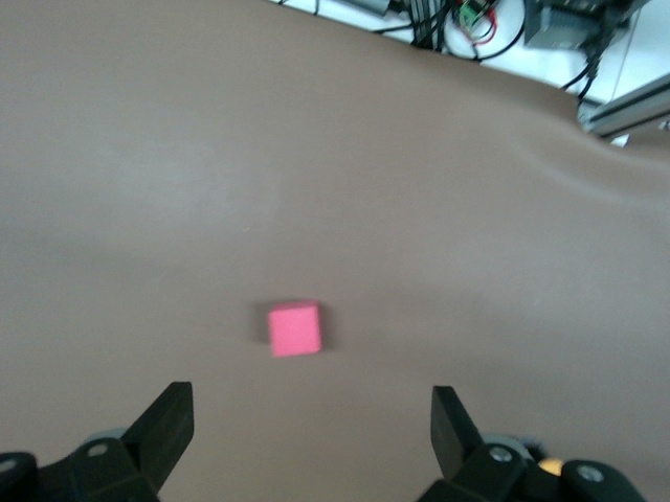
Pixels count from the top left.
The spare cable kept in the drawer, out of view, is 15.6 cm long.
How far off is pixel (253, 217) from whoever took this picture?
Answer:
57.4 centimeters
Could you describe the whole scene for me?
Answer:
Two black gripper fingers reach in from the bottom corners over a smooth, brownish-grey surface with a single pink block on it. Beyond the surface's edge at the top there are dark cables, some electronics and a metal bar against a white background.
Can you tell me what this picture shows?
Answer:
A small pink block sits on a plain brownish-grey surface, with two black gripper fingers at the bottom of the view.
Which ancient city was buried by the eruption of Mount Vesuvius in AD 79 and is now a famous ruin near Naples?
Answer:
Pompeii was buried by that eruption.
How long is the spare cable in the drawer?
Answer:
15.6 cm
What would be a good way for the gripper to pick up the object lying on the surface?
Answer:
Gently squeeze its opposite sides
